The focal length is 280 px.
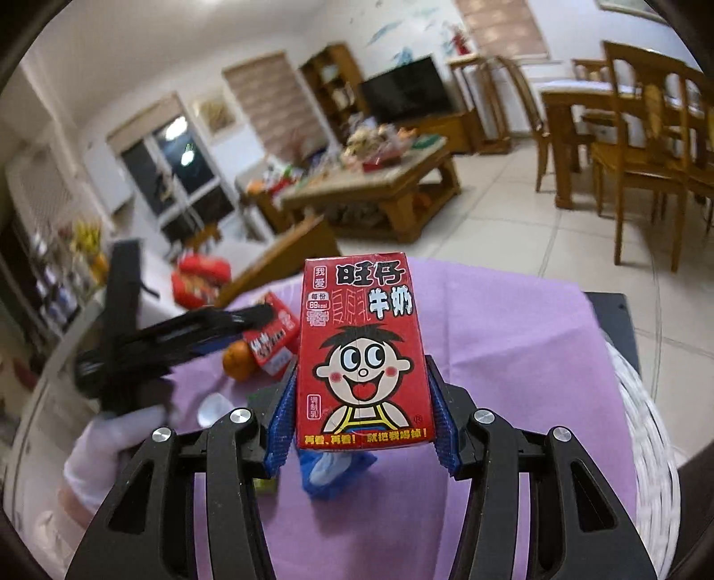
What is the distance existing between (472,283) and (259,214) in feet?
10.38

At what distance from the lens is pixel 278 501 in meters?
0.15

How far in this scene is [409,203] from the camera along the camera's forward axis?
1.59m

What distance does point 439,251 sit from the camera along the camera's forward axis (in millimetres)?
1539

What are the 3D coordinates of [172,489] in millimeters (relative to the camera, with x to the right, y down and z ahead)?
(-47, 49, 46)

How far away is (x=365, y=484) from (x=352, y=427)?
0.293 feet

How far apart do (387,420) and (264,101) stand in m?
4.36

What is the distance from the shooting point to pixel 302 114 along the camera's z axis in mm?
3502

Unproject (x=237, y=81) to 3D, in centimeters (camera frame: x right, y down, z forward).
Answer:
(-170.6, -305.4, 270.9)

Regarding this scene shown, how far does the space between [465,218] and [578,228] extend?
761 mm

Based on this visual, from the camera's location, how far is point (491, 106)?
2145 mm

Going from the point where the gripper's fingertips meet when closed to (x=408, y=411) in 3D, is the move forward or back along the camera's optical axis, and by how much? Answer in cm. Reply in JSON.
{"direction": "back", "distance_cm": 3.9}

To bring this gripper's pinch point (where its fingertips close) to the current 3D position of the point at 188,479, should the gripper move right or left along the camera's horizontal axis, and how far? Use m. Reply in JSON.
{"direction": "left", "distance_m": 0.052}

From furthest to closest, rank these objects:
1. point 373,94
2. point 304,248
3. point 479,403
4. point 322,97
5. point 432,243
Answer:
point 322,97
point 373,94
point 432,243
point 304,248
point 479,403

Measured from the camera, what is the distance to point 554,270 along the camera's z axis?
1.08m

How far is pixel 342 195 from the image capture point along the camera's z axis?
1.75 meters

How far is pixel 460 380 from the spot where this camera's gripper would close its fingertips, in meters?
0.08

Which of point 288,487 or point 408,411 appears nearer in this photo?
point 408,411

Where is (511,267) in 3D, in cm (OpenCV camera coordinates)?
(75.7, -15.7, 122.0)

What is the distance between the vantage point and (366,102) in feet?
10.06

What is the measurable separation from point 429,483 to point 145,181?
3.87 metres

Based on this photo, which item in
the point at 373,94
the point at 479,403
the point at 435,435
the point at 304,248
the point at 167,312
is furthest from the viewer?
the point at 373,94

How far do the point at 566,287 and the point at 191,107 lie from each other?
13.537 feet

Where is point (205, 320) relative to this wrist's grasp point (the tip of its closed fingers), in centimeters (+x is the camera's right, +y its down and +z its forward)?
(-9.6, -2.3, 2.4)

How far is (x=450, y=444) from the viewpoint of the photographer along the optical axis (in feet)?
0.23

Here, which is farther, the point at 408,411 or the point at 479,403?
the point at 479,403
